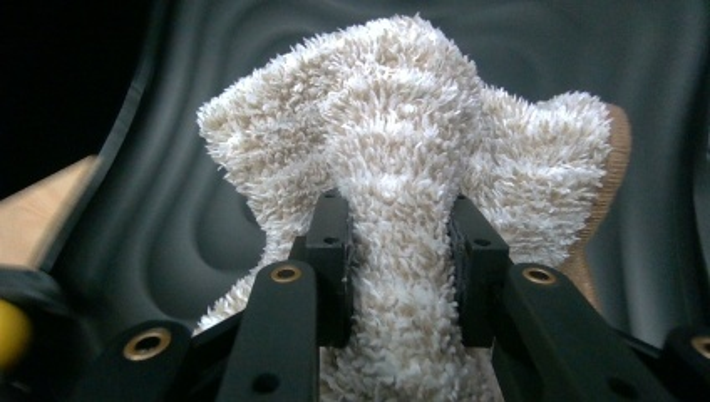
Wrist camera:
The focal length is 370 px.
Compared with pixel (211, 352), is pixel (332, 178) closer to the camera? no
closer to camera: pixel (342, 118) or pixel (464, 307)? pixel (464, 307)
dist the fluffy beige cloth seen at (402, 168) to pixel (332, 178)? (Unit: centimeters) about 2.7cm
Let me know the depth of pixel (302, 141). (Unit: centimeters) about 11.8cm
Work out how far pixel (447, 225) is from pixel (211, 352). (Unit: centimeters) about 6.0cm
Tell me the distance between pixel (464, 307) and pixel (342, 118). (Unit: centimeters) about 6.2cm
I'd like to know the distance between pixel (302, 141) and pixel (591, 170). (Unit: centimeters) about 8.7cm
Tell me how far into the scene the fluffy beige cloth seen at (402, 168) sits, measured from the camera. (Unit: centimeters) about 9.4cm
